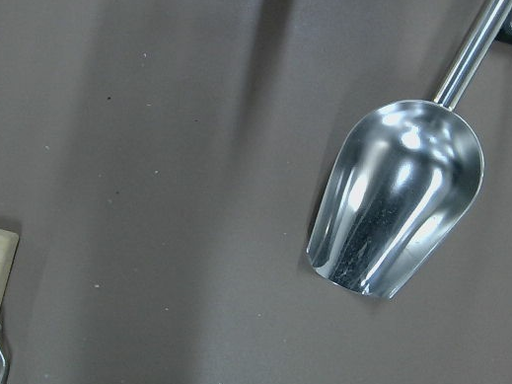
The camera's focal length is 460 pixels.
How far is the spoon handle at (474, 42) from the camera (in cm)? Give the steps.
Actual size ≈ 1.6 cm
Edge pixels: (465, 37), (486, 50)
Apparent size = √((486 − 465)² + (50 − 37)²) = 25 px
Depth = focal length × actual size ÷ apparent size = 460 × 1.6 ÷ 25 = 29.4 cm
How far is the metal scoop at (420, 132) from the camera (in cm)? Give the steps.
Actual size ≈ 8.1 cm
Edge pixels: (386, 105), (480, 180)
Apparent size = √((480 − 386)² + (180 − 105)²) = 120 px
Depth = focal length × actual size ÷ apparent size = 460 × 8.1 ÷ 120 = 31.1 cm
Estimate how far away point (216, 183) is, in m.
0.35
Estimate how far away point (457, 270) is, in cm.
35.1
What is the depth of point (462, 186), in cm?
31.3
